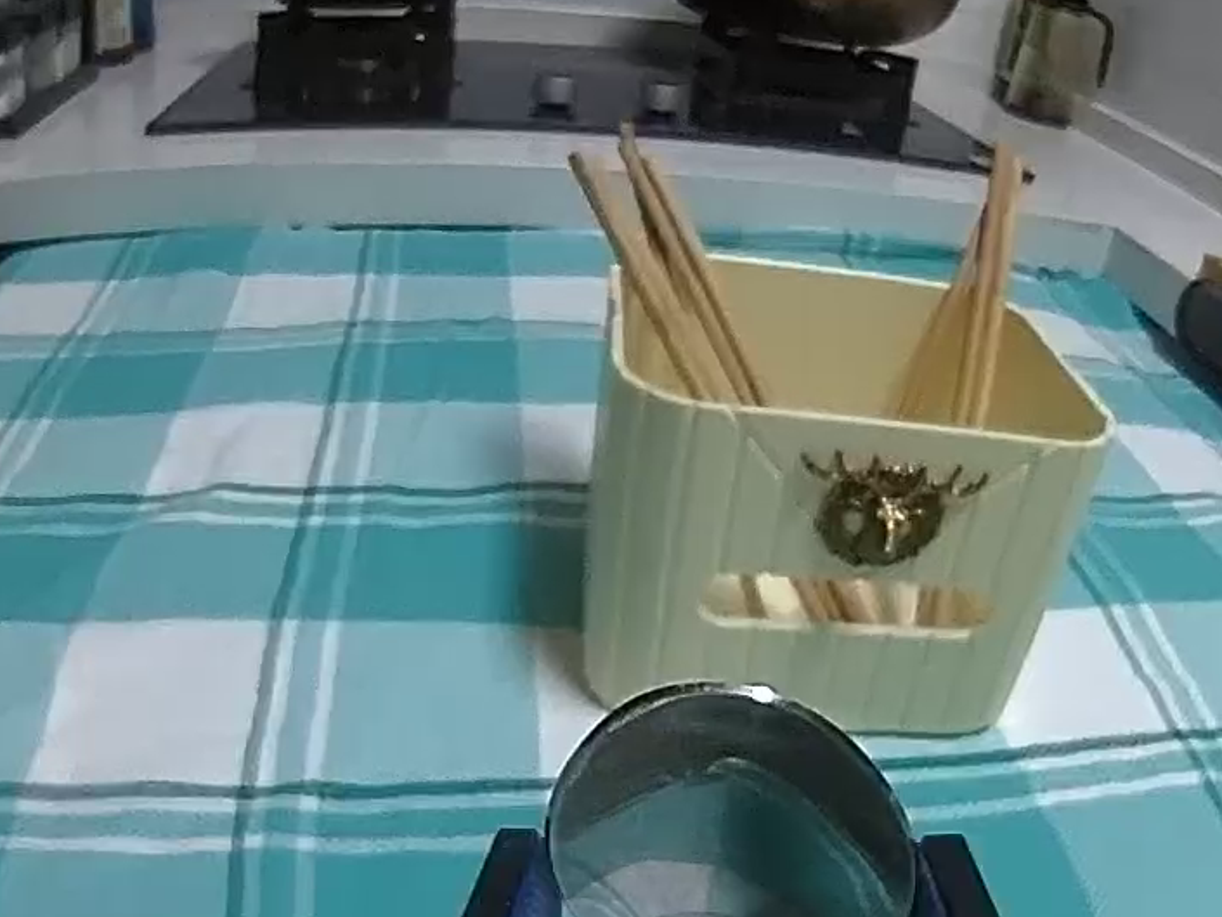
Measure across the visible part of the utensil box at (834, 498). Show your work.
Real size: about 15.5 cm
Edge pixels: (594, 471), (1078, 526)
Apparent size = sqrt((1078 - 594)^2 + (526 - 471)^2) = 487 px
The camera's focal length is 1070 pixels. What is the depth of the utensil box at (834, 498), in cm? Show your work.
Distance from the camera = focal length * real size / apparent size = 1070 * 15.5 / 487 = 34.1 cm
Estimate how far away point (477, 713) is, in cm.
35.7
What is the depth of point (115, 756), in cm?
31.0
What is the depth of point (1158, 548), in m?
0.51
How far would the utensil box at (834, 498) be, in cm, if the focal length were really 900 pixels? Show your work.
Distance from the camera = focal length * real size / apparent size = 900 * 15.5 / 487 = 28.6 cm
